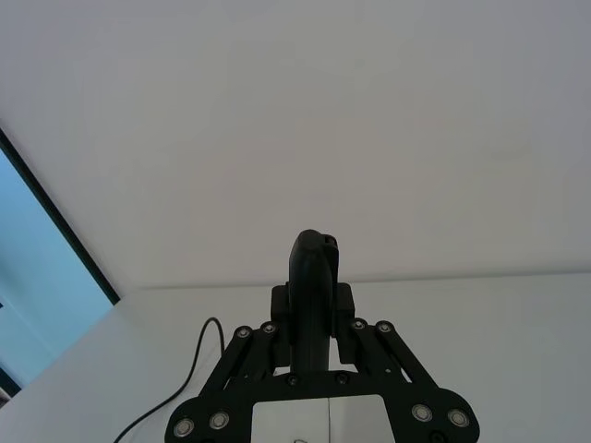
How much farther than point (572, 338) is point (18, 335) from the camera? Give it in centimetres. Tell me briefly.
85.8 centimetres more distance.
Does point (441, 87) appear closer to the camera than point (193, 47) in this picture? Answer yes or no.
yes
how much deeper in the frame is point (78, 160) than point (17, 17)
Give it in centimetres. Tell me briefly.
My estimate is 12.2 centimetres.
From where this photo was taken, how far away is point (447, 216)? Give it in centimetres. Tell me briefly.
Depth: 49.5 centimetres.
